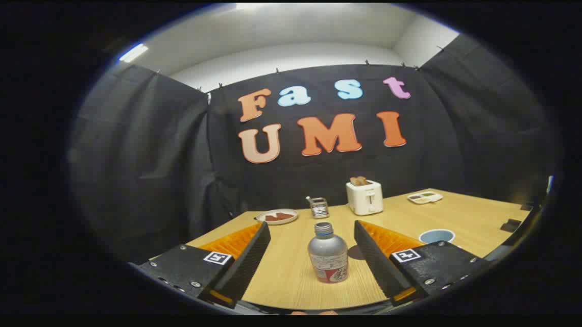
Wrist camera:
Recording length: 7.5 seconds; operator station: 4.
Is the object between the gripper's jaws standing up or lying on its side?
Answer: It is standing upright on the table.
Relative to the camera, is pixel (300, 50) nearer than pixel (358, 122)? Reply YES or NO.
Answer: NO
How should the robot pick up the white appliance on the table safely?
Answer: It should make sure the appliance is unplugged and cool, then grip it firmly by its outer sides and keep it level.
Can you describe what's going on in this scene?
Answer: A gripper with two dark jaws and orange inner parts reaches over a light wooden table holding a bottle, a toaster, a plate and a few other small items. Behind the table hangs a black curtain decorated with big colourful letters spelling "Fast UMI". The view is round and curved, as if seen through a fisheye lens.
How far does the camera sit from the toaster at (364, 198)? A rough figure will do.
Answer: 61 cm
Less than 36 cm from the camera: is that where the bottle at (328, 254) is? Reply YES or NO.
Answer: YES
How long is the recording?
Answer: The recording is 7.5 seconds long.
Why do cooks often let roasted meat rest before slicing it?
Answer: Resting helps the meat hold on to its juices, so less runs out when it is cut.
